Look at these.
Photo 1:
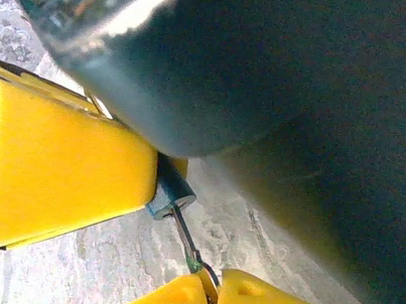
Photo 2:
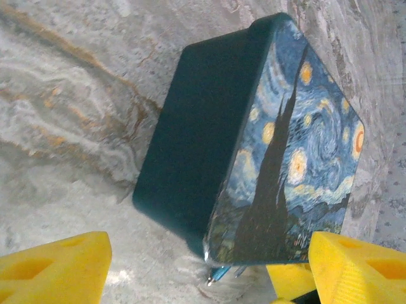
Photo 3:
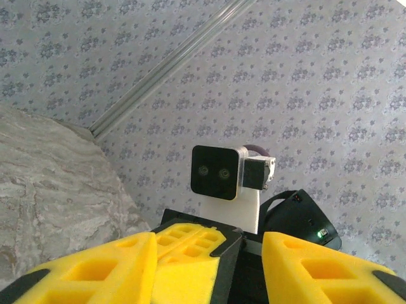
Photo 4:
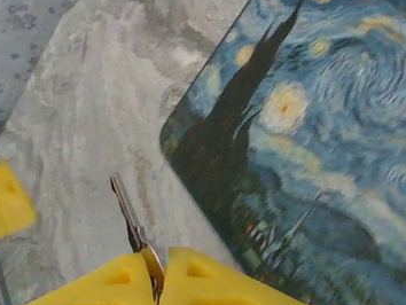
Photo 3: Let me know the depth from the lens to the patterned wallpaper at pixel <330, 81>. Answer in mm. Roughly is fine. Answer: Estimated at 706mm.
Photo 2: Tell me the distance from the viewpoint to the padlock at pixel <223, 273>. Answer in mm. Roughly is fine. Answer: It's 228mm away.
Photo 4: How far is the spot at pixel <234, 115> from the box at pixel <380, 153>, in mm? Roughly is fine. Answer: ~71mm
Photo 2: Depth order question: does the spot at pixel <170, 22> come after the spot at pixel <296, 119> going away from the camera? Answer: Yep
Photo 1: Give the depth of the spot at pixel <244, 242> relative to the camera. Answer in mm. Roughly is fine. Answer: Around 136mm.
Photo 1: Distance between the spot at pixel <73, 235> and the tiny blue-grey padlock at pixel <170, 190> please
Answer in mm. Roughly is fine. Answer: approx 163mm
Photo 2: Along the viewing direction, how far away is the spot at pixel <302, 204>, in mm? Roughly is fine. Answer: That's 162mm.
